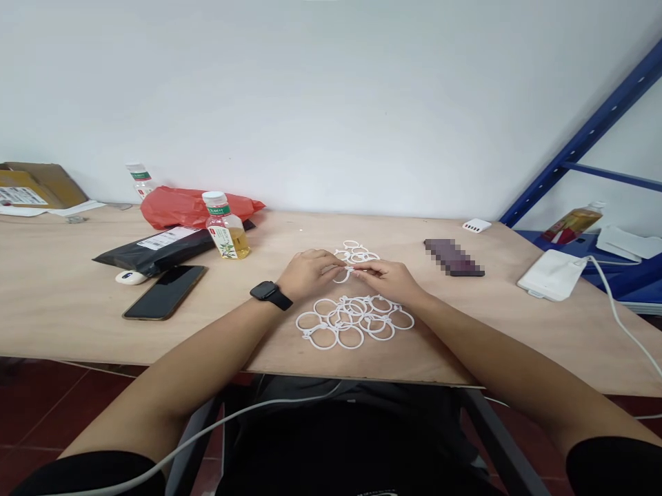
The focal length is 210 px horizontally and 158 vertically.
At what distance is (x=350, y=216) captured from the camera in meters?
0.749

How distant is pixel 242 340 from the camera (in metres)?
0.283

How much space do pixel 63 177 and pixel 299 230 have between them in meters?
0.809

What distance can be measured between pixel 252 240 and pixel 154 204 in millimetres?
273

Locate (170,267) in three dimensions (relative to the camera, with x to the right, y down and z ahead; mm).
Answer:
(-356, 56, 456)

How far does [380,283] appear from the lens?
1.197ft

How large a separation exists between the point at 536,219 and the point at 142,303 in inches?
48.51

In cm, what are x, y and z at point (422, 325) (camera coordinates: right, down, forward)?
(15.6, 17.6, 37.8)

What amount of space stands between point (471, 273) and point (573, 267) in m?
0.175

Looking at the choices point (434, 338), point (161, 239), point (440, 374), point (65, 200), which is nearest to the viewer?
point (440, 374)

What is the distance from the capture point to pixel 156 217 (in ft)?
1.760

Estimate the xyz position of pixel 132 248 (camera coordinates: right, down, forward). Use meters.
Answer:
(-0.470, 0.000, 0.481)

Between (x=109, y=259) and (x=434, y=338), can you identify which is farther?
(x=109, y=259)

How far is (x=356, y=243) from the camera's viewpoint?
583mm

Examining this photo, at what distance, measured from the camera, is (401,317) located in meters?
0.388

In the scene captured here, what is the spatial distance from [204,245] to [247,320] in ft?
1.047

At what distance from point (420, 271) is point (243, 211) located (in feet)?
1.665

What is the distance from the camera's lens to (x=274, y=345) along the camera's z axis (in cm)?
33.1

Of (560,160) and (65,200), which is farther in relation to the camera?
(65,200)

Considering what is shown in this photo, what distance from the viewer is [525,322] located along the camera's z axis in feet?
1.360

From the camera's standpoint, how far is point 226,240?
0.447 metres

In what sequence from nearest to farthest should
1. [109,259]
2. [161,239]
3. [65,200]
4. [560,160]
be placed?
[109,259], [161,239], [560,160], [65,200]

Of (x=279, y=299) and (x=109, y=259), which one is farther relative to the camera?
(x=109, y=259)
